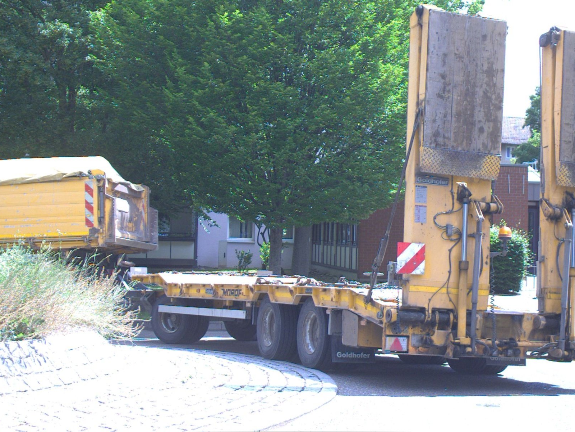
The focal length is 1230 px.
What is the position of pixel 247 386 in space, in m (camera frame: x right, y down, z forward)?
(-0.36, 1.51, 10.98)

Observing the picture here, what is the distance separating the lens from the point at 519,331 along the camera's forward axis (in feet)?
38.5

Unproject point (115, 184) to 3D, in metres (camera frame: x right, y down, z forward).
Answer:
(-2.80, -0.50, 20.02)

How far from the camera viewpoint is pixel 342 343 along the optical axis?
1258 centimetres

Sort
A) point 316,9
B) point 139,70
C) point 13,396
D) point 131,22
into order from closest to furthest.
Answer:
point 13,396, point 316,9, point 139,70, point 131,22

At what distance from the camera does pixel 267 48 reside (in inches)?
905

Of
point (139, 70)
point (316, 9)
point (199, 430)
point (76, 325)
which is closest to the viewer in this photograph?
point (199, 430)

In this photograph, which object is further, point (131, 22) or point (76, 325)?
point (131, 22)

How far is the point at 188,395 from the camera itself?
10.1 m

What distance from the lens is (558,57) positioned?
12.0 meters

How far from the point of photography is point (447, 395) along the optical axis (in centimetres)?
1156

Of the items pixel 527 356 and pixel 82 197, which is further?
pixel 82 197

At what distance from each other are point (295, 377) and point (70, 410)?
3.78 metres

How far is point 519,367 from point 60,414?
6089 mm

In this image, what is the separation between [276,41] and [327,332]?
35.9 ft

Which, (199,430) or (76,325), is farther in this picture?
(76,325)

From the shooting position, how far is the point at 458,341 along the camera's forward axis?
11253 mm

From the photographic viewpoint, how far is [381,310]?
452 inches

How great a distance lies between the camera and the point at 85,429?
815 cm

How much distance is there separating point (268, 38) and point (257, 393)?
13.1 m

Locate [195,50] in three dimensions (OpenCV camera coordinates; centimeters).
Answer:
(-182, -325, 2442)

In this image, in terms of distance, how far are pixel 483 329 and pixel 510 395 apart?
1082 mm

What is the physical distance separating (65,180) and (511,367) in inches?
377
